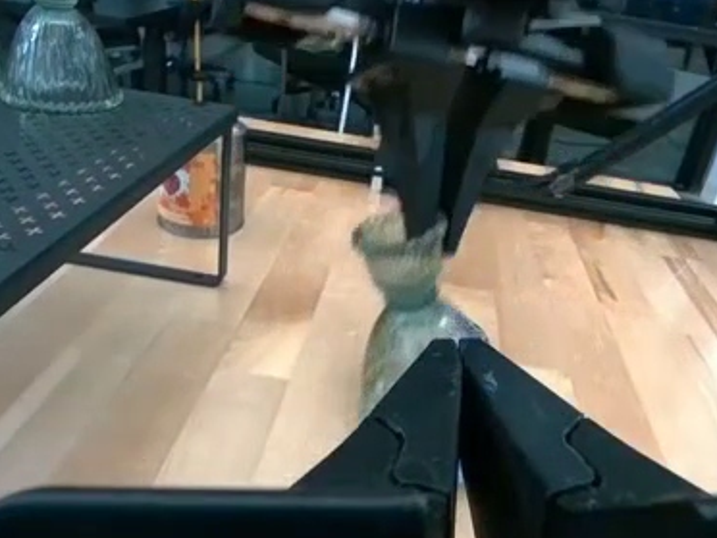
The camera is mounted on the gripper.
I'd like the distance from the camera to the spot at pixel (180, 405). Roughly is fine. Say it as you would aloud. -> Thirty-seven centimetres
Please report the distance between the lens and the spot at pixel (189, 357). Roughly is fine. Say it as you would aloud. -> Forty-one centimetres
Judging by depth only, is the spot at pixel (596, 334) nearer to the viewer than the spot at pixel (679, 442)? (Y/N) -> N
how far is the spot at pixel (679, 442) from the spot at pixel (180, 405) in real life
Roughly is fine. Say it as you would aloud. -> Thirty-one centimetres
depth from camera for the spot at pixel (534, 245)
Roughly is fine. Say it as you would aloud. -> Sixty-two centimetres
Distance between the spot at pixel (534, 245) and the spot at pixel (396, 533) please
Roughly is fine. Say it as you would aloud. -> Sixty-one centimetres
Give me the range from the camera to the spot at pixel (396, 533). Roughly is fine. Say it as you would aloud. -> Four centimetres
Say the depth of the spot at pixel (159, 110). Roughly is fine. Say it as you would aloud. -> Forty centimetres
